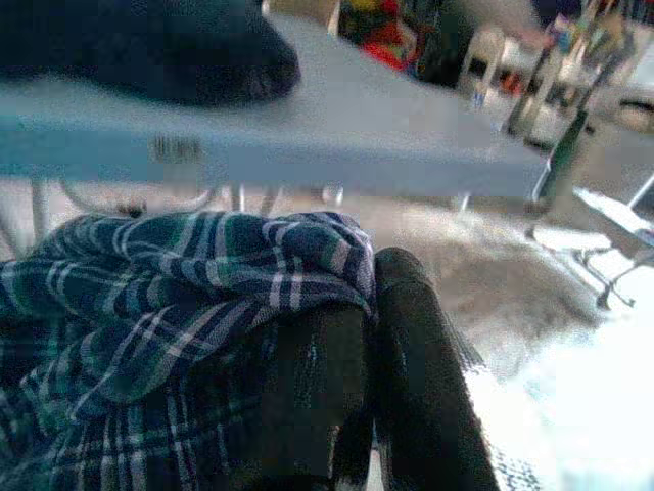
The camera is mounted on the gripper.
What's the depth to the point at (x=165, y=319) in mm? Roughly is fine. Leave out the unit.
82
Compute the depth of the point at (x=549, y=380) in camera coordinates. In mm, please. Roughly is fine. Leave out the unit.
1188
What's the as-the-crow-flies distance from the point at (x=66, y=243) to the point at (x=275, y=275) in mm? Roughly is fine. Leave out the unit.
73
